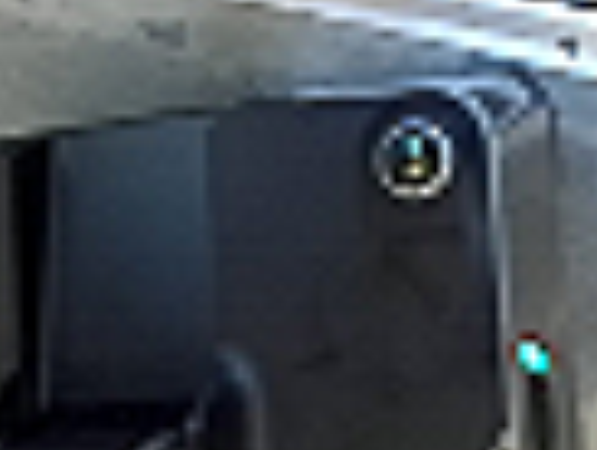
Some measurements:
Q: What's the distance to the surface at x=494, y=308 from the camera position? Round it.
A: It's 0.58 metres away.
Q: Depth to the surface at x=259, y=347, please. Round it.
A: I'd say 0.66 metres.
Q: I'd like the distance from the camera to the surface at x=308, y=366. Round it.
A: I'd estimate 0.64 metres.
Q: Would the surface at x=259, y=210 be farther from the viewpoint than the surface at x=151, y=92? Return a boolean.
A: False
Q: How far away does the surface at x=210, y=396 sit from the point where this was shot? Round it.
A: Looks like 0.66 metres.
